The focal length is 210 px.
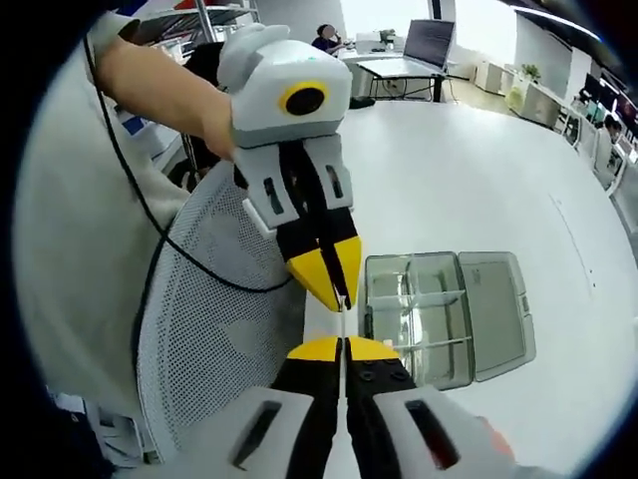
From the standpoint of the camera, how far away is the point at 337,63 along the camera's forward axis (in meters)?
0.08

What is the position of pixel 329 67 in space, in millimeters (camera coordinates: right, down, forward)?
(-2, -93, 83)

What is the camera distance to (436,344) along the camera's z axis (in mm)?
214

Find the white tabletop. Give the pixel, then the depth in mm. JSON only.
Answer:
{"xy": [478, 180], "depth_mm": 348}

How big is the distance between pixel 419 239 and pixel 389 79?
590 millimetres

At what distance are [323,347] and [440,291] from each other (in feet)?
0.71

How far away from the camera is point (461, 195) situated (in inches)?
13.14

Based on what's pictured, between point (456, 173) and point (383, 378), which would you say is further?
point (456, 173)

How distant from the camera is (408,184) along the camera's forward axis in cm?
36.4

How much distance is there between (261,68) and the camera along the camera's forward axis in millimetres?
74

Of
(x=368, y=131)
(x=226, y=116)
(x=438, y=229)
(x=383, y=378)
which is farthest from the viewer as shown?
(x=368, y=131)

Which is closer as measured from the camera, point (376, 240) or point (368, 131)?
point (376, 240)

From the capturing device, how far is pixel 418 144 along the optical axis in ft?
1.42

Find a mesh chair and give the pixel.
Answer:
(214, 329)

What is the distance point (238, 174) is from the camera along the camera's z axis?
13.4 cm

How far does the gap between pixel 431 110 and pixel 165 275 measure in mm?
779

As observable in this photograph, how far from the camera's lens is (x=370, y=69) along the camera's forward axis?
582mm

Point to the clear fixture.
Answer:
[443,314]

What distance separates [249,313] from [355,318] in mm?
134

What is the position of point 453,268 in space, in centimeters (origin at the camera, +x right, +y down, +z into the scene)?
(15.2, 3.4, 23.6)
